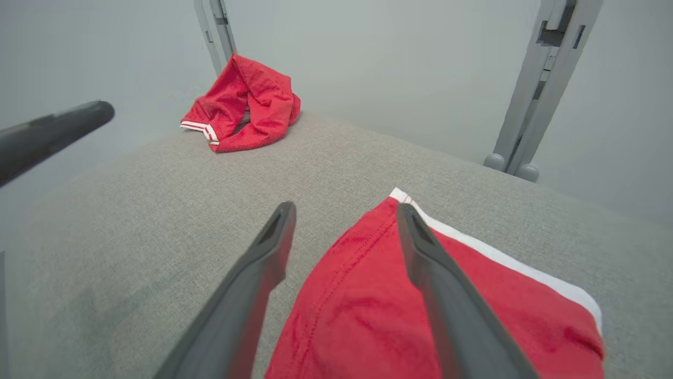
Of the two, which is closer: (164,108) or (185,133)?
(185,133)

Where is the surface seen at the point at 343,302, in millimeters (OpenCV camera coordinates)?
(4, 65, 150)

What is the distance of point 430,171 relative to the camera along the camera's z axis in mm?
324

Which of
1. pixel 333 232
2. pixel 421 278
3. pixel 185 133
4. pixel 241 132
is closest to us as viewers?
pixel 421 278

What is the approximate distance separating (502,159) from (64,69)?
1.097m

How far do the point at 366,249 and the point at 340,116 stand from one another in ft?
2.307

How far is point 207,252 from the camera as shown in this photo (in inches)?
9.65

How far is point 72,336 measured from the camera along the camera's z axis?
205 mm

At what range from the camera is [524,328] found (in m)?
0.137

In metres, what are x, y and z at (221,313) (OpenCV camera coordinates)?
(-0.028, 0.030, 0.061)

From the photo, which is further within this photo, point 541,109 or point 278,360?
point 541,109

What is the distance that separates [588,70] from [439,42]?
0.262 m

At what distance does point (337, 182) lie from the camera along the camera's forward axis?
309mm

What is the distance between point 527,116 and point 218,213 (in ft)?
1.913

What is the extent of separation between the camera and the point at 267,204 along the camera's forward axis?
0.287m

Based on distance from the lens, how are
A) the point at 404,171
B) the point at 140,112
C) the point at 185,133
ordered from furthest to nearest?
1. the point at 140,112
2. the point at 185,133
3. the point at 404,171

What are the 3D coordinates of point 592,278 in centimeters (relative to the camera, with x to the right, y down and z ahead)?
(20.1, 7.0, 19.6)

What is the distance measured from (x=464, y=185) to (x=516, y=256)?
0.103 m

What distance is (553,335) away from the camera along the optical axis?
13.3 cm

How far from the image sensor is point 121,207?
0.316 metres

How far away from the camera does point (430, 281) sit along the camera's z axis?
0.074 m

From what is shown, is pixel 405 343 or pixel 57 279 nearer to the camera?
pixel 405 343

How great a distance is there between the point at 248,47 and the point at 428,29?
68.5 centimetres
